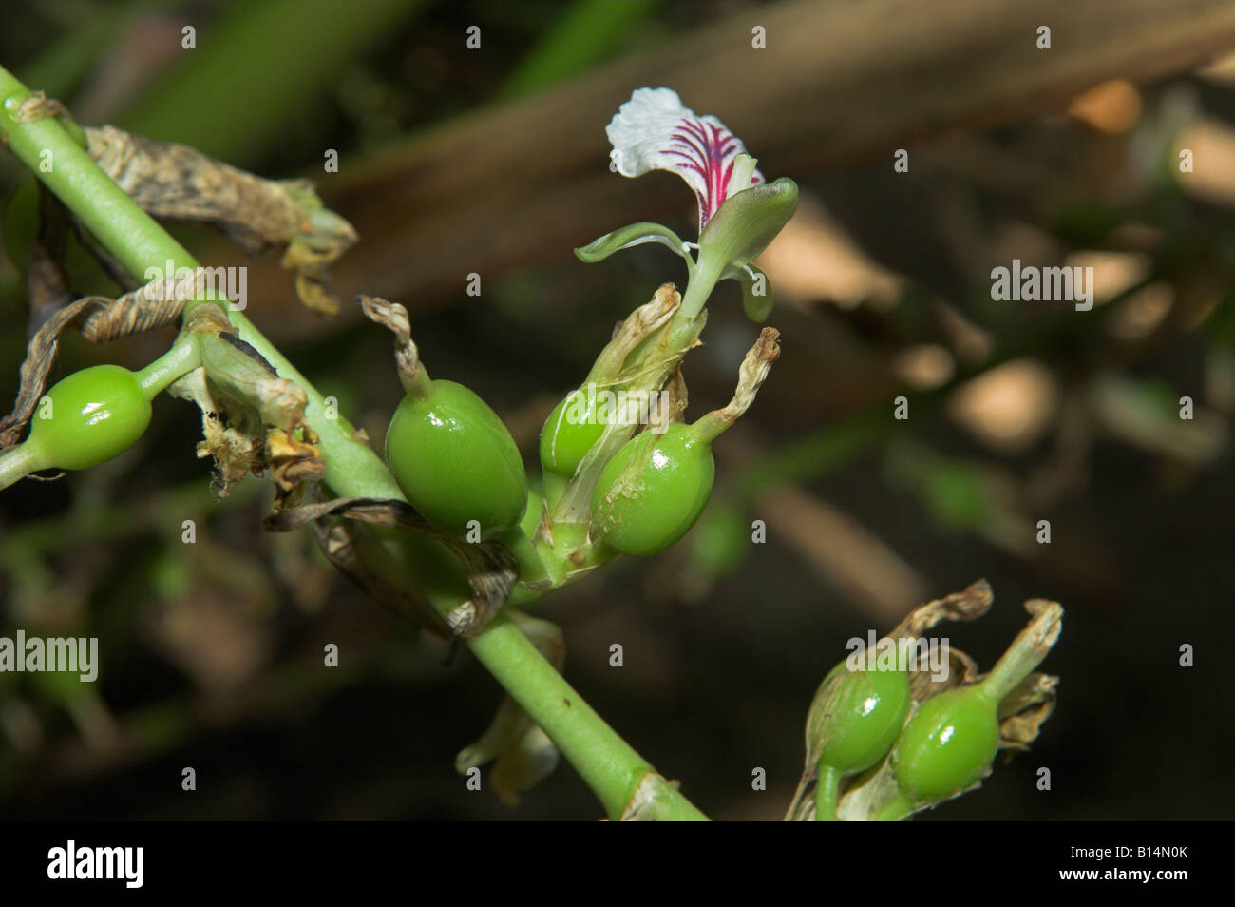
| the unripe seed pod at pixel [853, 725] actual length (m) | 0.015 |
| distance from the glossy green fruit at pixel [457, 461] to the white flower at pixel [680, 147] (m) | 0.044 |
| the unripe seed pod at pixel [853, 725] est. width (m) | 0.009 |
